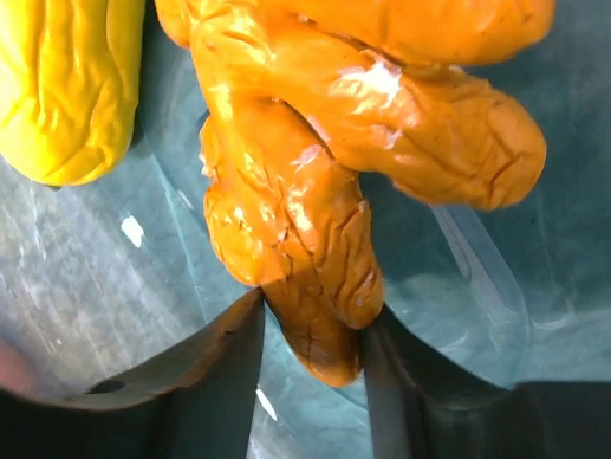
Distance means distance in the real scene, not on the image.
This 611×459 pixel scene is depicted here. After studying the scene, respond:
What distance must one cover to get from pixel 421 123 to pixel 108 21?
10.7 cm

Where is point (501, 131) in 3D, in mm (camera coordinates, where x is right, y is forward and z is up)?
(37, 85, 18)

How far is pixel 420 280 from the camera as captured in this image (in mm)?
156

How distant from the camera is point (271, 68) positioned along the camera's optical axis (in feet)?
0.298

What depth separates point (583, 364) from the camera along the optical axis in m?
0.140

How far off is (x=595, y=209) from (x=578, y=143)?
0.019 meters

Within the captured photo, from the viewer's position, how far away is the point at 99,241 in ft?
0.773

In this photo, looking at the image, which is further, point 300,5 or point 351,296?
point 351,296

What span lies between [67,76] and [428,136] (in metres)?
0.114

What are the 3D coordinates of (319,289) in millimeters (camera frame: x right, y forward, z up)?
(4, 114, -15)

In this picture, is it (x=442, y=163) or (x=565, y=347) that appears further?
(x=565, y=347)

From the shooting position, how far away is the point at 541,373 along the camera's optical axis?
149mm

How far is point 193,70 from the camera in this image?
0.164 metres

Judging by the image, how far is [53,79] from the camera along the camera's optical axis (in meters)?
0.142

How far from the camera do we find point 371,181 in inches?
5.92

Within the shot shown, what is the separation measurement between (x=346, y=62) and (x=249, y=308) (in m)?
0.070

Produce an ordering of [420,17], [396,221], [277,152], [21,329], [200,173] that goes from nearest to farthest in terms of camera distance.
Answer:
1. [420,17]
2. [277,152]
3. [396,221]
4. [200,173]
5. [21,329]

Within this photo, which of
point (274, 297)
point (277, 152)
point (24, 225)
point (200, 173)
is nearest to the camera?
point (277, 152)

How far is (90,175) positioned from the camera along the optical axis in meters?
0.174

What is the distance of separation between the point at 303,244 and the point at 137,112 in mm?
113

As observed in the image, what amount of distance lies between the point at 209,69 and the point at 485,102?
0.182ft

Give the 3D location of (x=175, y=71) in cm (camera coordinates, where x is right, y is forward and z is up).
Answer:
(-4.6, 16.8, 5.6)

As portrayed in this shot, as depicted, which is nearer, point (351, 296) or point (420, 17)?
point (420, 17)
